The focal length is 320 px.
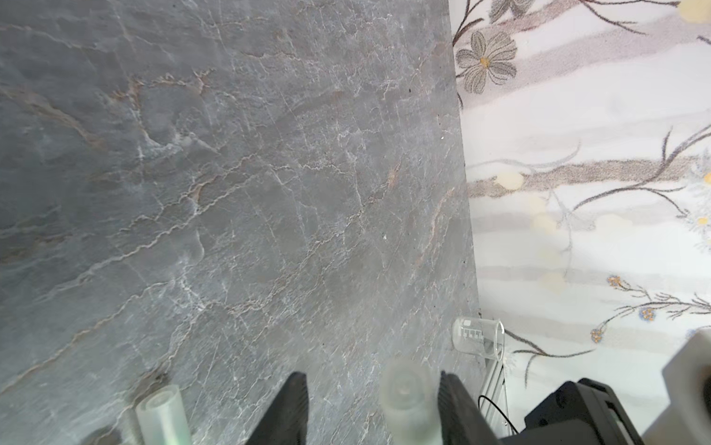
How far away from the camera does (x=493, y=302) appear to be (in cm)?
63.2

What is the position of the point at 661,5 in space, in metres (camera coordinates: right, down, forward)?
(0.425, -0.282, 0.398)

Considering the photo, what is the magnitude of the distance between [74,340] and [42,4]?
11.3 cm

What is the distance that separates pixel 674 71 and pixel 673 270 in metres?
0.275

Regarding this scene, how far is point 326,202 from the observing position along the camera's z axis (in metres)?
0.234

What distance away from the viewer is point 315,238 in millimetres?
224

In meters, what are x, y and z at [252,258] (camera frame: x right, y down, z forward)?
(-0.057, 0.018, 0.183)

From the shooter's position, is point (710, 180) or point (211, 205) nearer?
point (211, 205)

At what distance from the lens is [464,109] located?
1.903ft

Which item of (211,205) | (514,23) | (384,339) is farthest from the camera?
(514,23)

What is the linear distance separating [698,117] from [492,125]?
0.903 feet

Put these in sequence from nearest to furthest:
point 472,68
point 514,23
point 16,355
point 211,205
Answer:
point 16,355 < point 211,205 < point 514,23 < point 472,68

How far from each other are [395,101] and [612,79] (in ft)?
1.237

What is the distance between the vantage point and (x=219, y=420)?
168 millimetres

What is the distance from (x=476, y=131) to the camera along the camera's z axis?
1.897 ft

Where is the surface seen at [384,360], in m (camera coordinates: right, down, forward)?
(0.027, 0.116, 0.292)

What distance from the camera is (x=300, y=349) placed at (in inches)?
8.31

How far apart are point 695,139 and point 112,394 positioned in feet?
2.163

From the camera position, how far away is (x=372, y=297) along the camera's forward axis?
28.1 cm

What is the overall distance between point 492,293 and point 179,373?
599mm

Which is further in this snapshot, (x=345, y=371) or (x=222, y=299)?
(x=345, y=371)

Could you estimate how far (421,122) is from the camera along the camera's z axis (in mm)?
376

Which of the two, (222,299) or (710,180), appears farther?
(710,180)
